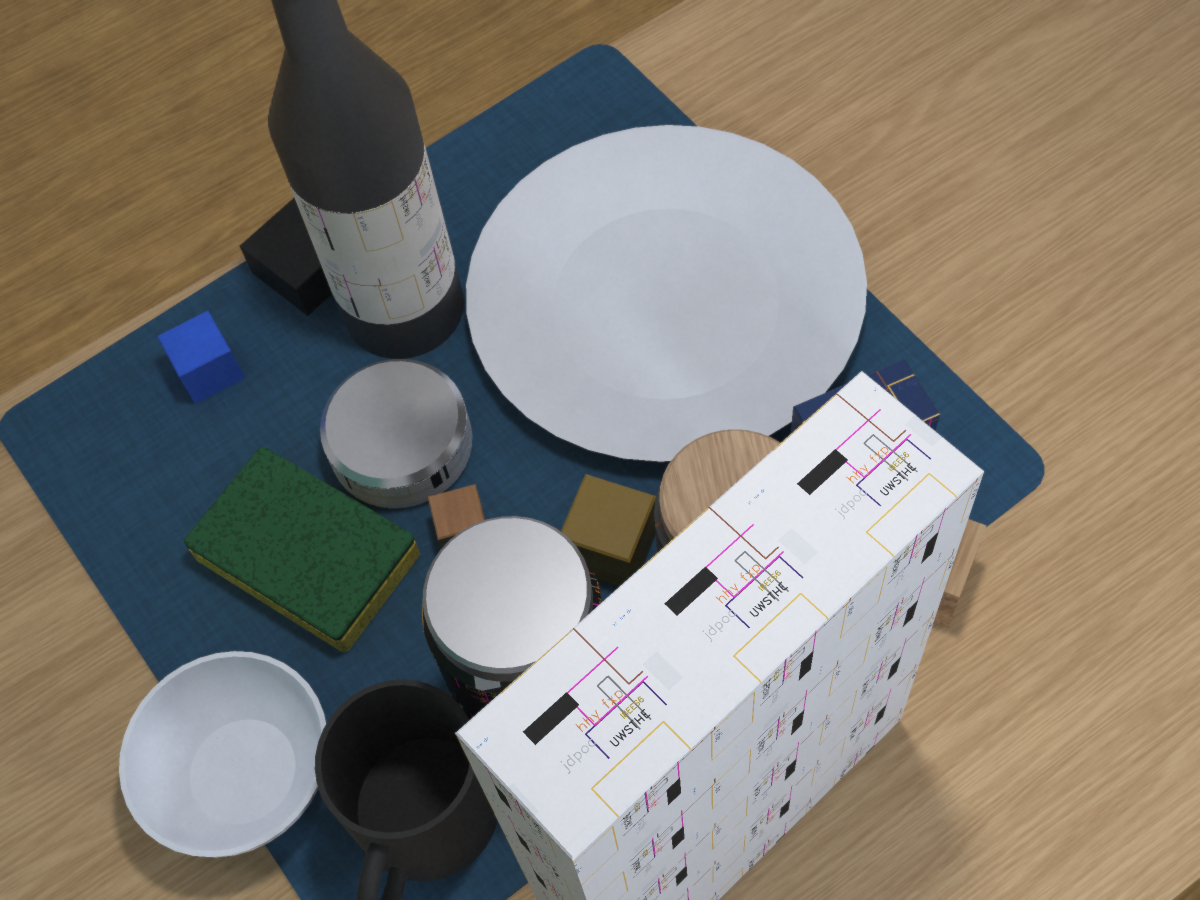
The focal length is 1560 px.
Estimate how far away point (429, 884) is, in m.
0.808
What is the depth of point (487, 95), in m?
2.052
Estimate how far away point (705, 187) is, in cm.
99.0
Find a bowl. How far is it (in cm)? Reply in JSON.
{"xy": [222, 754], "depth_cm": 84.3}
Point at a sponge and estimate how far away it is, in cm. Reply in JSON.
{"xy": [303, 548], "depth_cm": 87.4}
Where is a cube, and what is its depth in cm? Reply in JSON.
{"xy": [455, 512], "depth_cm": 87.5}
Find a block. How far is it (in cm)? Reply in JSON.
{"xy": [201, 357], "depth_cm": 92.7}
